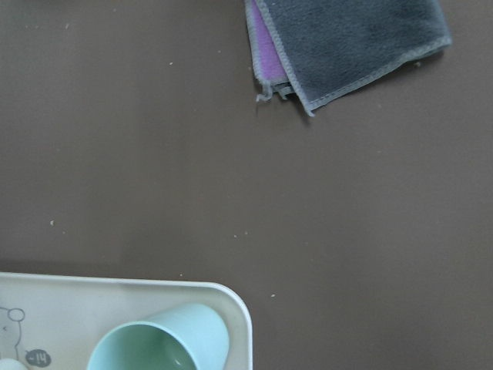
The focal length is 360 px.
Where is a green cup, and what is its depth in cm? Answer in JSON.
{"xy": [186, 337], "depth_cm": 22.5}
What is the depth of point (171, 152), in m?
0.294
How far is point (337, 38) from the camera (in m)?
0.251
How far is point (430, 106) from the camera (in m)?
0.246
